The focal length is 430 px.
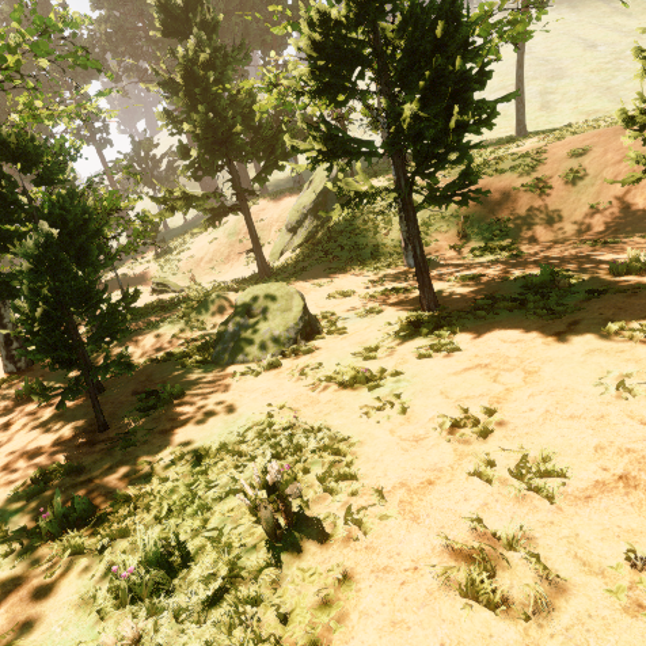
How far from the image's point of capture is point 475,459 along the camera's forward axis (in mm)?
4662

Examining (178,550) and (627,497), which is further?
(178,550)

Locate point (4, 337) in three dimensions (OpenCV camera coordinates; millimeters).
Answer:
(-9710, 424, 12612)

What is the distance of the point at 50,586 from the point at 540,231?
56.0 feet

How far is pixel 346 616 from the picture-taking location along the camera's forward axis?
324 cm

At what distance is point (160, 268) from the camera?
29.5 m

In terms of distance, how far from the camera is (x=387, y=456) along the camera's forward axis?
199 inches

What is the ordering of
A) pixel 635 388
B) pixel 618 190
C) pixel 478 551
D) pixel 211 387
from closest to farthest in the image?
pixel 478 551, pixel 635 388, pixel 211 387, pixel 618 190

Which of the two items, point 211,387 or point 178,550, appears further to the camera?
point 211,387

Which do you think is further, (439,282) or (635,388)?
(439,282)

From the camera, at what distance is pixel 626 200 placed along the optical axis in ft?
49.9

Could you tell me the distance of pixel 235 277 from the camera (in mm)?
26221

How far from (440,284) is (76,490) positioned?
10.1 metres

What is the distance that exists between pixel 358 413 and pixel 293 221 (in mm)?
19843

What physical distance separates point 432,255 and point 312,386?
35.7 feet

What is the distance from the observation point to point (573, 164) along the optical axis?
56.6 ft

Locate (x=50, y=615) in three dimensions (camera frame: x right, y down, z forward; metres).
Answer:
(-2.40, 2.57, 3.75)

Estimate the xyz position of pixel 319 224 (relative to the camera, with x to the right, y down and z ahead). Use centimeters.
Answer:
(-25, -544, 2372)

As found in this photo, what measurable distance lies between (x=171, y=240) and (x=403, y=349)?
31746mm

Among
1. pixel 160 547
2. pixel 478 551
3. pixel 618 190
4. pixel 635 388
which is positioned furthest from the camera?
pixel 618 190

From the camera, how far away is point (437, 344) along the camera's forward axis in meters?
8.14

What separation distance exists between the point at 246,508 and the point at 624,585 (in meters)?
3.19

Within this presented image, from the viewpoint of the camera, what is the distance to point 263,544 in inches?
159
